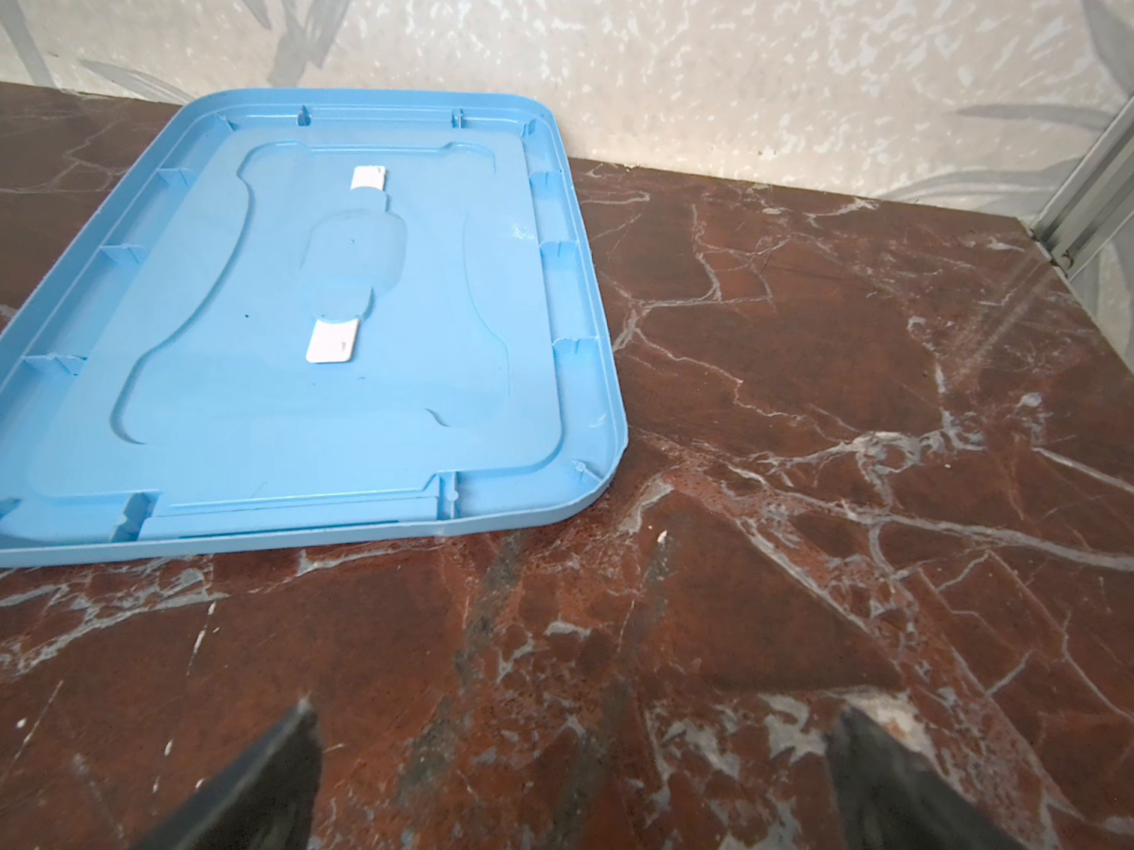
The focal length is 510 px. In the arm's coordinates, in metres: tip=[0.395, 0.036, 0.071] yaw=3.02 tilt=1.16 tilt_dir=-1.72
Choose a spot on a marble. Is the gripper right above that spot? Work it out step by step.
Marble: at (909, 520)
Where the gripper would land: (549, 786)
Error right in the image ≈ 0.144 m
Error up in the image ≈ 0.084 m
Image right, in the arm's axes = (cos(yaw), sin(yaw)) = (cos(3.02), sin(3.02)) = (-0.993, 0.121)
Image up, in the arm's axes = (-sin(yaw), cos(yaw)) = (-0.121, -0.993)
Move = error right * image right + error up * image up = 0.144 * (-0.993, 0.121) + 0.084 * (-0.121, -0.993) = (-0.153, -0.066) m
Target = tip + move = (0.395, 0.036) + (-0.153, -0.066) = (0.242, -0.030) m
Distance to move = sqrt((-0.153)^2 + (-0.066)^2) = 0.167 m
Lined up (within 0.02 m)? 0.167 >= 0.02, so no
